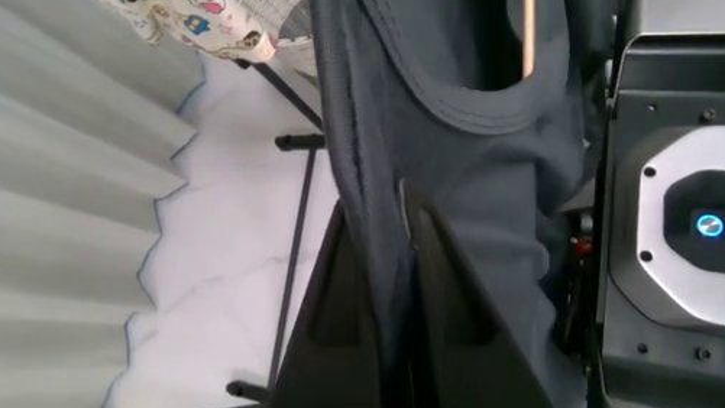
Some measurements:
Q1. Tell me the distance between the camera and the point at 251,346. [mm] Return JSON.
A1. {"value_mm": 1254}

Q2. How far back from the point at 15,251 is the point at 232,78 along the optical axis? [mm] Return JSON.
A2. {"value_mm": 453}

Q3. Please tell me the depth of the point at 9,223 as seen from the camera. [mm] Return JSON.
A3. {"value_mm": 1082}

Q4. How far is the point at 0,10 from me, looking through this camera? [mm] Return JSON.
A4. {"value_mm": 983}

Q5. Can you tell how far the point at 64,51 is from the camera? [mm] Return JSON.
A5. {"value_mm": 1113}

